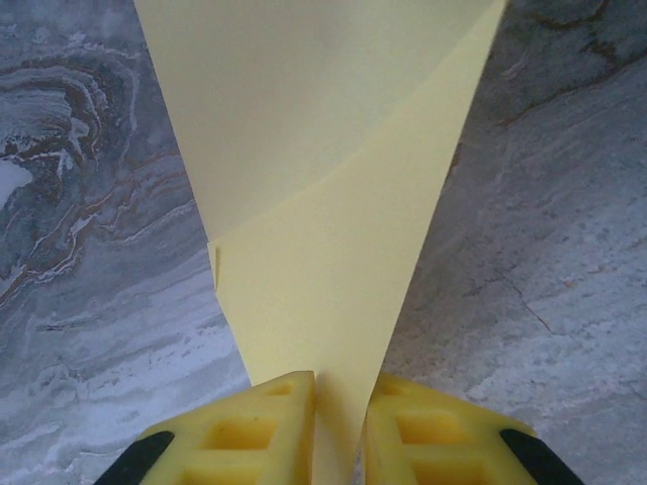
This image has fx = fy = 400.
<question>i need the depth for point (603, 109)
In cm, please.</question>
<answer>10 centimeters</answer>
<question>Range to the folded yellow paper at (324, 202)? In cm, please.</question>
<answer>11 centimeters</answer>
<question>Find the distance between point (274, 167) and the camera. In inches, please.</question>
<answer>5 inches</answer>
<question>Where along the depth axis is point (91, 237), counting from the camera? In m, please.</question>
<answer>0.13 meters</answer>
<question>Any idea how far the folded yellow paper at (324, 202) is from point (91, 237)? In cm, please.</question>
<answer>8 centimeters</answer>
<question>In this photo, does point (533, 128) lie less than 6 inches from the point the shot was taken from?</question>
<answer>yep</answer>
